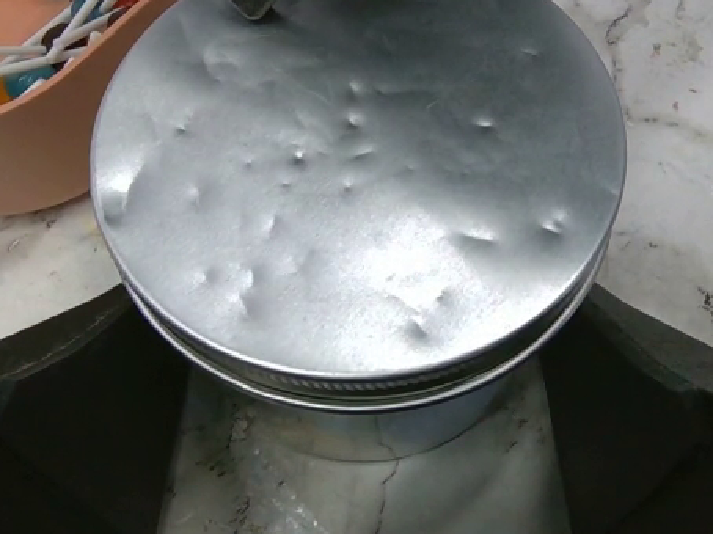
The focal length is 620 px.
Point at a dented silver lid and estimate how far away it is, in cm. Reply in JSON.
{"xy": [358, 153], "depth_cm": 9.2}
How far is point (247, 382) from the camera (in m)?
0.09
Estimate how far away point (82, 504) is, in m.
0.09
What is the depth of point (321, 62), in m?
0.10
